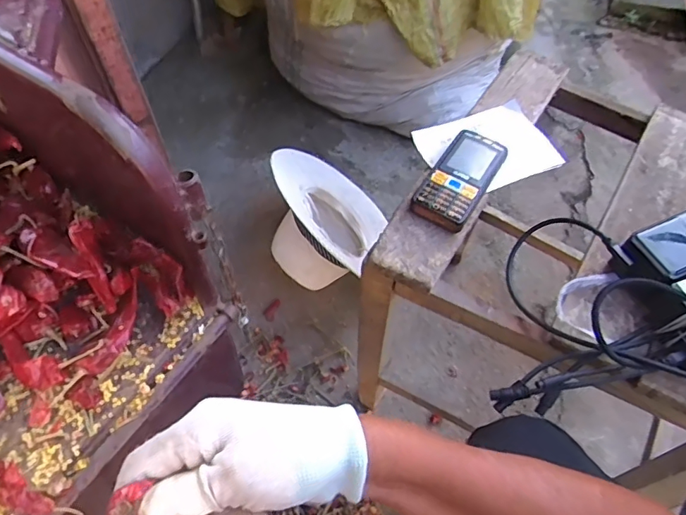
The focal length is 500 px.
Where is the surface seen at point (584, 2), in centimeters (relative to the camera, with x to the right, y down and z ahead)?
(63.7, -67.4, 132.6)

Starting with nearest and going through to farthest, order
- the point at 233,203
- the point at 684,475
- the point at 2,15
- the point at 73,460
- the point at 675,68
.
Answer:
the point at 2,15, the point at 73,460, the point at 684,475, the point at 233,203, the point at 675,68

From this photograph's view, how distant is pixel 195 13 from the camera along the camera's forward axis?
4.240ft

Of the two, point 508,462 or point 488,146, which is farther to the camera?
point 488,146

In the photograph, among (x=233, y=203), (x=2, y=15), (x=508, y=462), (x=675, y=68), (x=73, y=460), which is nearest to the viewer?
(x=508, y=462)

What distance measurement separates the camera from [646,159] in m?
0.547

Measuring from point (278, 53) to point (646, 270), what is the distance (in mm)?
979

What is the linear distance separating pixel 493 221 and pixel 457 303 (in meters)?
0.443

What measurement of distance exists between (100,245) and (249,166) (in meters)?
0.638

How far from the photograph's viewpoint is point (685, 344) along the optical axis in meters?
0.409

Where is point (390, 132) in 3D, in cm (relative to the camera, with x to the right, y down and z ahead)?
(11.3, -29.5, 118.3)

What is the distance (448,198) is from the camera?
0.491 metres

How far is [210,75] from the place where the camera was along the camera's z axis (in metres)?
1.290

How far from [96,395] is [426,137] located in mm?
412

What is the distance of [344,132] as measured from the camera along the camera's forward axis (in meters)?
1.178

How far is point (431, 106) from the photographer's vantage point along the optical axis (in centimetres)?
110.9

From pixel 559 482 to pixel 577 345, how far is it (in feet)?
0.500

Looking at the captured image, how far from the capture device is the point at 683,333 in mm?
406

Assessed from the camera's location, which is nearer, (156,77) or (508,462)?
(508,462)

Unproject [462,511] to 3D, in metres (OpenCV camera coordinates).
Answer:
(0.070, 0.148, 0.294)

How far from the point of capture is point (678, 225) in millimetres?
434

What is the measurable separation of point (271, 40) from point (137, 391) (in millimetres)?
962
